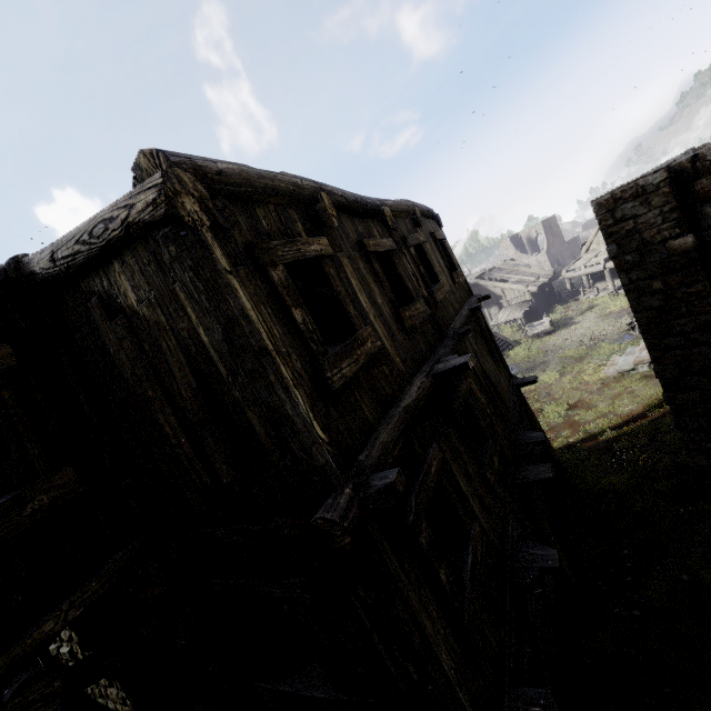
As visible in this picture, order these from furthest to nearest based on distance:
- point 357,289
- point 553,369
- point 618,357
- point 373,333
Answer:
point 553,369
point 618,357
point 357,289
point 373,333

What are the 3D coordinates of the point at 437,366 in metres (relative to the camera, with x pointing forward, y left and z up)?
(5.15, -1.18, -0.15)

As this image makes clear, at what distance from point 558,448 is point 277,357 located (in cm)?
1444

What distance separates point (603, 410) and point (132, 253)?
1736 cm

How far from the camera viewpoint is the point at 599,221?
7.75 m

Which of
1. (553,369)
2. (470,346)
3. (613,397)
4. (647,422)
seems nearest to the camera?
(470,346)

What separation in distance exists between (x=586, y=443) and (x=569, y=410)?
3736 millimetres

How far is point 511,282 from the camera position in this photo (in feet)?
116

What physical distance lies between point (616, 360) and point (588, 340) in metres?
4.57

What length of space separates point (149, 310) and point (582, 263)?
3711 centimetres

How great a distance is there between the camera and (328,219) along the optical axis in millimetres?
4191

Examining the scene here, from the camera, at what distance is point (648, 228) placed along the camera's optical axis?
7.20 meters

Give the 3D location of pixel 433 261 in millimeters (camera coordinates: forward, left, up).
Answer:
(8141, -1793, 2150)

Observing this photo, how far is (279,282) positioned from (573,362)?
2150 centimetres

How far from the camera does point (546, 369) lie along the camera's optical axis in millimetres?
21062

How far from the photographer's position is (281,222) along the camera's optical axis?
3590mm

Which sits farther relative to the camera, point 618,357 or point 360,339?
point 618,357

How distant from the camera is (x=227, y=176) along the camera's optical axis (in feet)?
9.86

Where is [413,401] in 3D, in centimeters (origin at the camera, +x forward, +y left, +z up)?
(409, -67, -53)

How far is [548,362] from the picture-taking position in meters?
21.9

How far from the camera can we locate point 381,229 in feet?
20.2

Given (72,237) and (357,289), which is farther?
(357,289)

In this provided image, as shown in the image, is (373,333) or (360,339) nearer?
(360,339)
